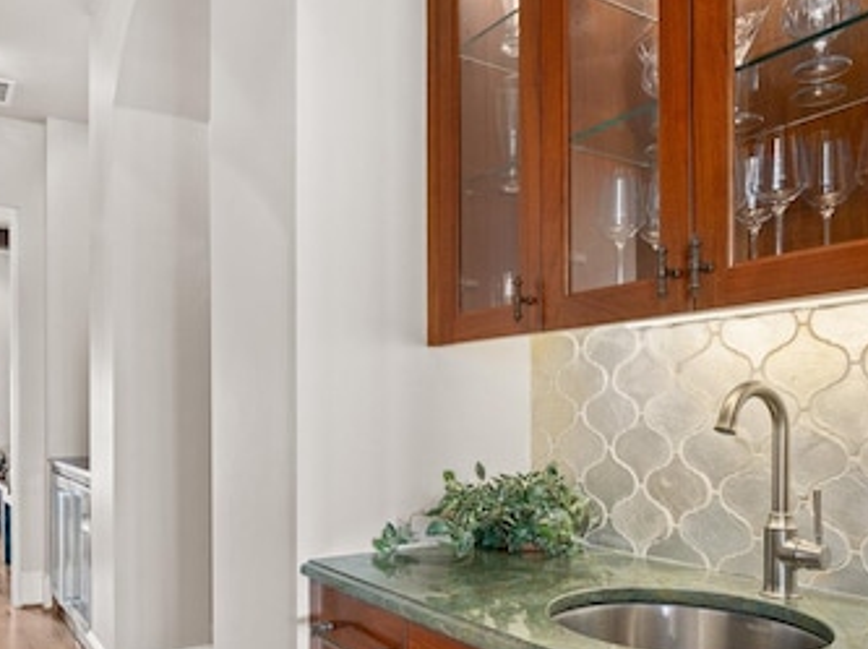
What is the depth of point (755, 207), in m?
1.182
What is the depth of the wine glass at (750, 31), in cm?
118.3
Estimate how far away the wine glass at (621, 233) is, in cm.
139.1
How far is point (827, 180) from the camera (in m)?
1.105
